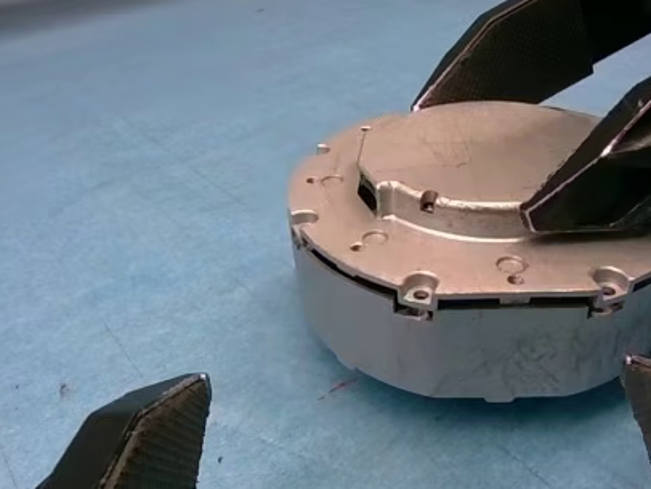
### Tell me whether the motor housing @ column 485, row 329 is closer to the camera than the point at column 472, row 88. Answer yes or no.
Yes.

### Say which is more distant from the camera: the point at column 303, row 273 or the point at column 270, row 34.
The point at column 270, row 34.

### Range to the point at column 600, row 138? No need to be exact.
0.11 metres.

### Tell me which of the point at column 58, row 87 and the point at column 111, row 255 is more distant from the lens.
The point at column 58, row 87.

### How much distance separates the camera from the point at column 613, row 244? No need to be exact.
0.12 metres.

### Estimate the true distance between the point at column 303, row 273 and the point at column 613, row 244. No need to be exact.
0.06 metres.

